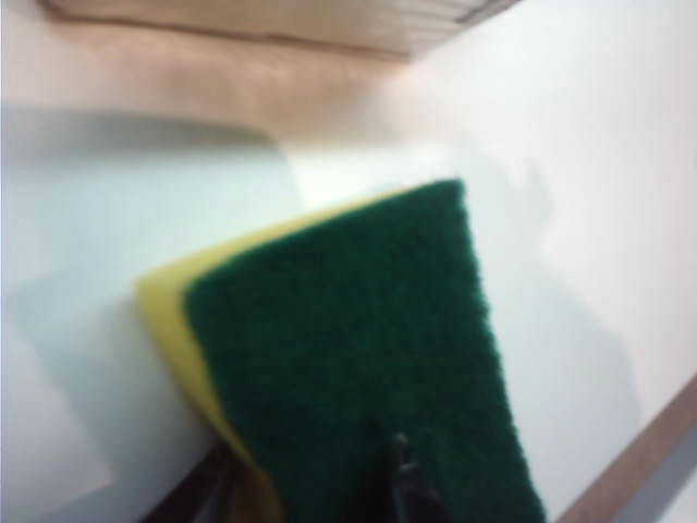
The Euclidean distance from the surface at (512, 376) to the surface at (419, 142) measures 0.084 m.
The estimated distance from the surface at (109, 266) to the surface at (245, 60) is 0.054 m.
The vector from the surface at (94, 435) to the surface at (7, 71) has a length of 0.064 m.
